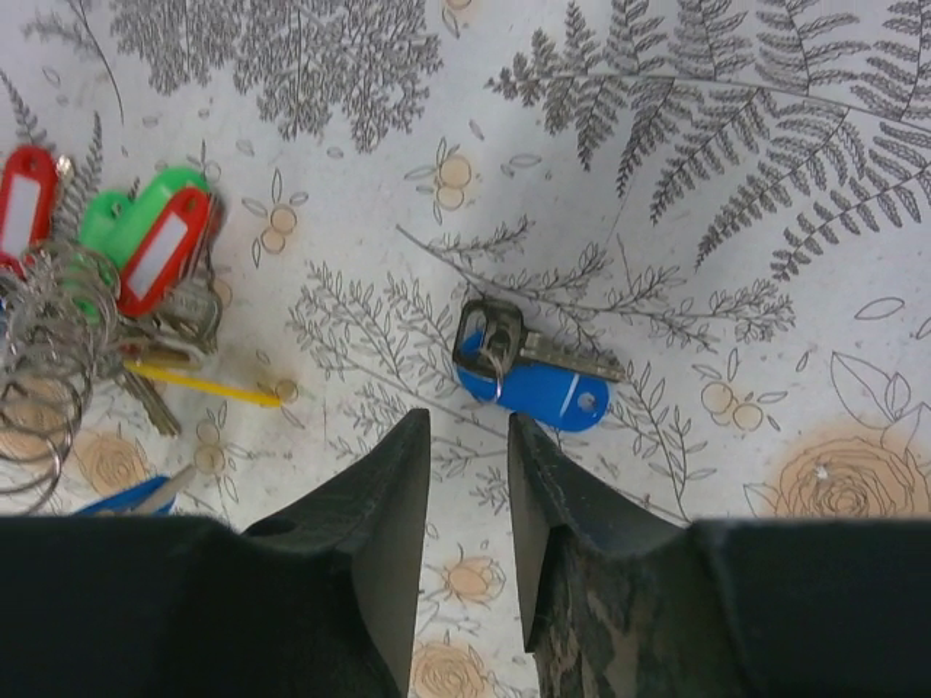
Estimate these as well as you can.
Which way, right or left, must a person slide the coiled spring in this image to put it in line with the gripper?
Right

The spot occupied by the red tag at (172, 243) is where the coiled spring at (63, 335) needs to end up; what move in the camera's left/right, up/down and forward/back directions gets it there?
12 millimetres to the right / 31 millimetres up / 34 millimetres forward

